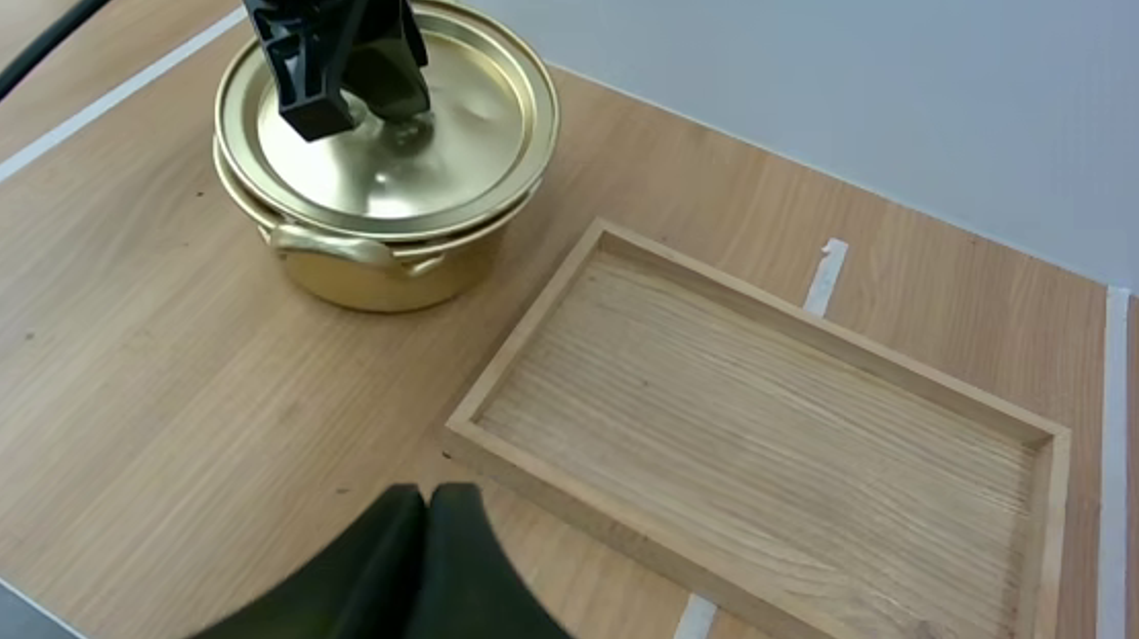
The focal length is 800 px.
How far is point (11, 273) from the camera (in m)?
0.409
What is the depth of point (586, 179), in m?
0.499
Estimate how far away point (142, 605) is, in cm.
31.3
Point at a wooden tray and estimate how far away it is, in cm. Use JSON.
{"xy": [763, 416], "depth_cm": 38.9}
